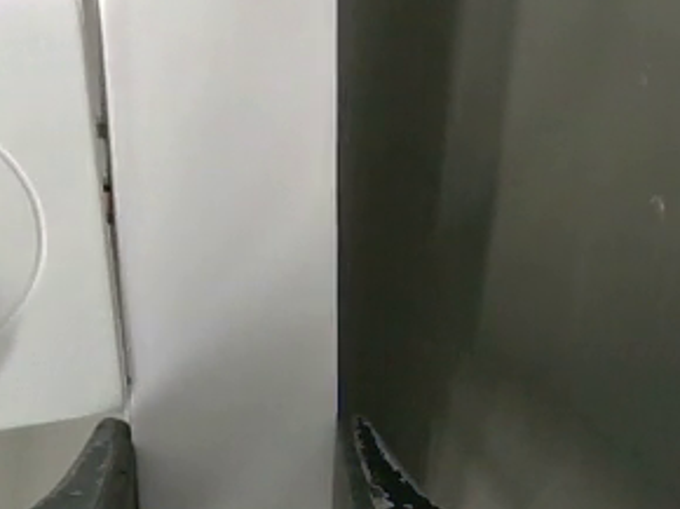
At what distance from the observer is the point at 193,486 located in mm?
137

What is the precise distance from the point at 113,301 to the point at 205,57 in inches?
1.37

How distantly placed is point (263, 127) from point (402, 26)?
4.0cm

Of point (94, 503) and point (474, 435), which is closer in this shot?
point (94, 503)

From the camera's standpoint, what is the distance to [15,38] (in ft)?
0.370

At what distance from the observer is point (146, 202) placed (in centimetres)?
12.2

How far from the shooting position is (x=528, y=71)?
0.132m

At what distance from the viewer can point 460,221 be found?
0.145 m

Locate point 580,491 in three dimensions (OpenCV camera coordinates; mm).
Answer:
(33, 33, 129)

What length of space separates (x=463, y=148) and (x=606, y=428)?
47 mm

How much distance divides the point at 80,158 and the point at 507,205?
0.201ft

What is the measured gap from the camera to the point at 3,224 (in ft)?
0.379

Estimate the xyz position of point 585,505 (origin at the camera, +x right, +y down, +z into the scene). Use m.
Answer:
(0.034, 0.035, 0.129)

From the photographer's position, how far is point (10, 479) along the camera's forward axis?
387 millimetres

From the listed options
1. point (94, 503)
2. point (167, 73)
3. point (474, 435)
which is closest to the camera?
point (94, 503)

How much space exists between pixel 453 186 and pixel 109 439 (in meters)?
0.065

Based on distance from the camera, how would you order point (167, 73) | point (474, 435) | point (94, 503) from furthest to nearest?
point (474, 435), point (167, 73), point (94, 503)

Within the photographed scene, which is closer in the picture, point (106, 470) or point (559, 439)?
point (106, 470)

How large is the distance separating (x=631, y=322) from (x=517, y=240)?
22 mm

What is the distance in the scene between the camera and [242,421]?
13.6 cm

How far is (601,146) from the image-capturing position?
0.404 ft

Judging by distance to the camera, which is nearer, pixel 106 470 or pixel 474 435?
pixel 106 470

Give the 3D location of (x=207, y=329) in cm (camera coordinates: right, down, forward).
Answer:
(-1.9, 1.1, 13.0)
